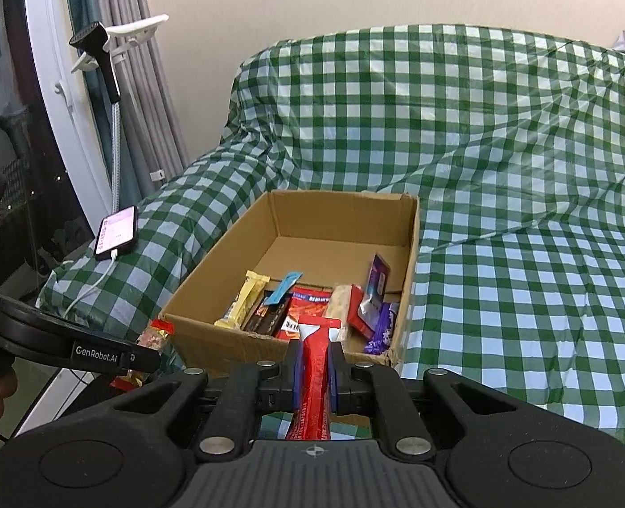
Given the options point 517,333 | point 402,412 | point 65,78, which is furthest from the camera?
point 65,78

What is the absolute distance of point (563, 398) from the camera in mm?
291

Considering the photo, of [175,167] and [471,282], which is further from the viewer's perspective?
[175,167]

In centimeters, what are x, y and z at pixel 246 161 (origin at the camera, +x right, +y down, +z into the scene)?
(-15.4, -21.5, 74.8)

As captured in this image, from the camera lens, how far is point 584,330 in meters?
0.367

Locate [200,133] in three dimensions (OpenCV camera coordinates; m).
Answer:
(-0.406, -0.443, 1.117)

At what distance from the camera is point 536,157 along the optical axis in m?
0.605

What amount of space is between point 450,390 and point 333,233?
54.3cm

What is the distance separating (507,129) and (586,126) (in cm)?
23.6

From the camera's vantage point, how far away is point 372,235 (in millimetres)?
587

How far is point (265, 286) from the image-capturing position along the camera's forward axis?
536 millimetres

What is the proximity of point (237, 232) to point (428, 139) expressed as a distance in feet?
1.589

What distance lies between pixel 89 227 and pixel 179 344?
987mm

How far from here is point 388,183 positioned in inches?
29.36

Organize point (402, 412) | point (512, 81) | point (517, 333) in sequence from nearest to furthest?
point (402, 412) < point (517, 333) < point (512, 81)

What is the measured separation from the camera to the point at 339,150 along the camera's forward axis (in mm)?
791

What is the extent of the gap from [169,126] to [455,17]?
0.988 metres

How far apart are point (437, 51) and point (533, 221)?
17.37 inches

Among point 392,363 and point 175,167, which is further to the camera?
point 175,167

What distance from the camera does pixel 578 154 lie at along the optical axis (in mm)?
567

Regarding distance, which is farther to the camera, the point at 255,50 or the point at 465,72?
the point at 255,50

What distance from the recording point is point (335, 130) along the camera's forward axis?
2.552 feet

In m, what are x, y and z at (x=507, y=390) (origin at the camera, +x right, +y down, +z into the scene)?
(0.235, 0.162, 0.328)
